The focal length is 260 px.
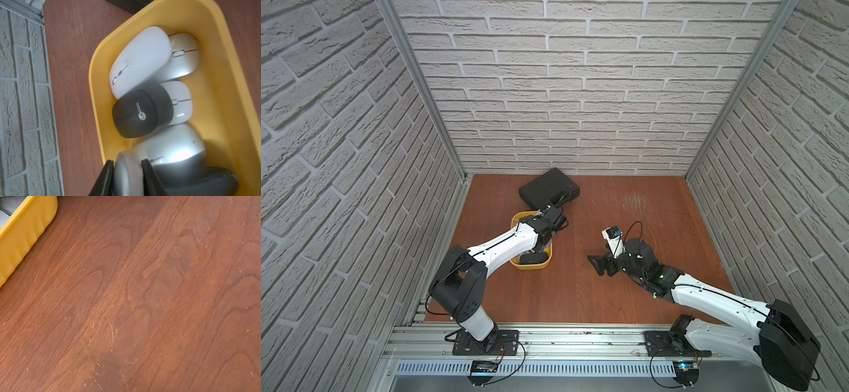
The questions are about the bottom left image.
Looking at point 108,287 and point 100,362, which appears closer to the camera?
point 100,362

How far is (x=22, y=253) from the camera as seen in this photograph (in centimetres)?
28.3

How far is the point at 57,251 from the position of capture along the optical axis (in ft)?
0.979

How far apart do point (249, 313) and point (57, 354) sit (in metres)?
0.176

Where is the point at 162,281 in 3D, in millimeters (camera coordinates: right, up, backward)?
(28, 12, -281)

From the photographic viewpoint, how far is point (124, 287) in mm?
276

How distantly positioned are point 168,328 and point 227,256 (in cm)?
9.8

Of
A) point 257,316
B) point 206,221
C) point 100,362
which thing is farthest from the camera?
point 206,221

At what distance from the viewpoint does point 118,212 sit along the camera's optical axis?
12.93 inches

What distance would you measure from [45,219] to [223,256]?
19.7 cm

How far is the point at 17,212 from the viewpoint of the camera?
246 mm

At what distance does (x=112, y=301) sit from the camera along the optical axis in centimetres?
26.8

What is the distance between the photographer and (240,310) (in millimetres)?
267

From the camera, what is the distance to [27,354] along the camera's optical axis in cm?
23.6

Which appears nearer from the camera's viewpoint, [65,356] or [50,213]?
[65,356]

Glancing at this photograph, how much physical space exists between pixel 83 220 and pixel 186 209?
11.9 cm

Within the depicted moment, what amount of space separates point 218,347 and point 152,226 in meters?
0.142

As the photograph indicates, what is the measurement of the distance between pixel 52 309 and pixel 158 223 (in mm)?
153

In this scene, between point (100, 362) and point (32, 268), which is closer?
point (100, 362)

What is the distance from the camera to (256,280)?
28.3 centimetres

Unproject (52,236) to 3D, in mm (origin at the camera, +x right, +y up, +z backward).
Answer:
(-96, 66, -310)

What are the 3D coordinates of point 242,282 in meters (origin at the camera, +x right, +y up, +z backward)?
(0.100, 0.010, -0.282)

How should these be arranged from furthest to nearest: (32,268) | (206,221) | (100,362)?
(206,221)
(32,268)
(100,362)
